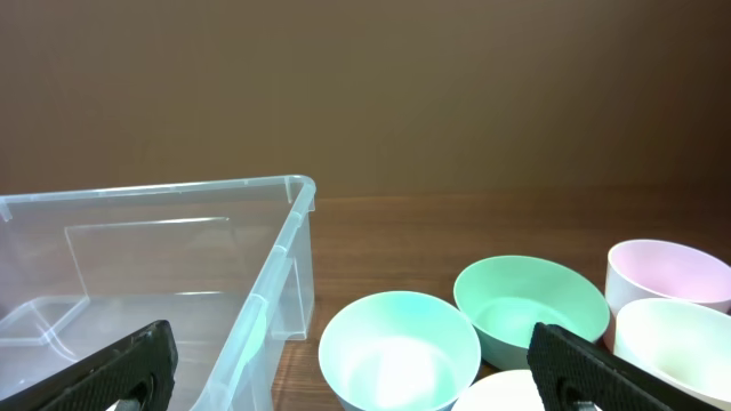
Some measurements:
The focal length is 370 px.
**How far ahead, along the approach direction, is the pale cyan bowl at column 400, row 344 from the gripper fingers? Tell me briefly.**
That'd be 17.5 centimetres.

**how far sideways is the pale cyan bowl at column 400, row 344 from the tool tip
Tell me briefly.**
Just about 3.3 centimetres to the right.

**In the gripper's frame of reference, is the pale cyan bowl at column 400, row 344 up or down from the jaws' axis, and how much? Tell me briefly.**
Jog 17.8 centimetres down.

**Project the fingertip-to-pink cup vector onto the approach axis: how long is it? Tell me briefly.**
The pink cup: 18.4 centimetres.

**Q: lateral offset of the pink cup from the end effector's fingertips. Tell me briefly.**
It comes to 24.4 centimetres to the right.

